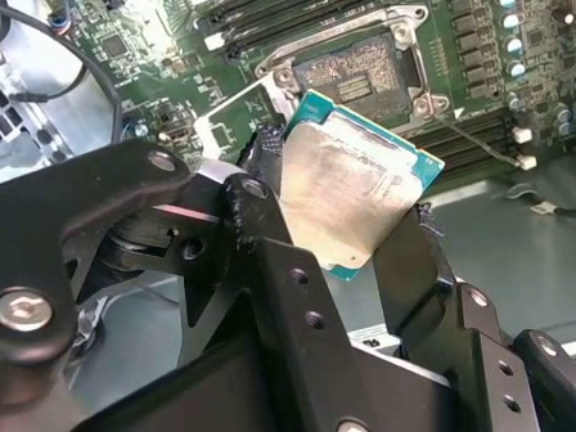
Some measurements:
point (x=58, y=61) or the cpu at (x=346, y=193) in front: The cpu at (x=346, y=193)
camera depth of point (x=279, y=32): 286 mm
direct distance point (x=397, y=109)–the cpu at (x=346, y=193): 179 mm
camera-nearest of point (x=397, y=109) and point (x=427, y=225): Point (x=427, y=225)
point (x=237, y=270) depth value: 93 mm
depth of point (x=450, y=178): 333 mm
